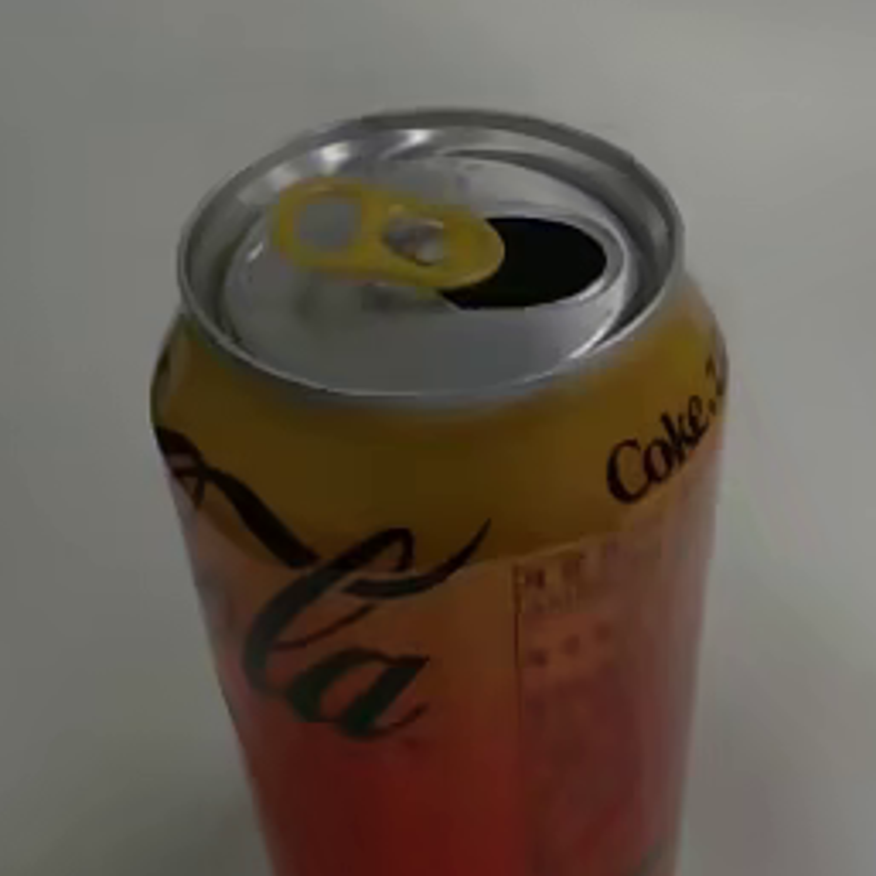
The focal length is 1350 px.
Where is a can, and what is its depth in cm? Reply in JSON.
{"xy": [444, 472], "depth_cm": 13.0}
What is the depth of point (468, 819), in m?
0.160
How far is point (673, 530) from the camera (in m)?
0.144
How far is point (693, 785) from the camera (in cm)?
23.1
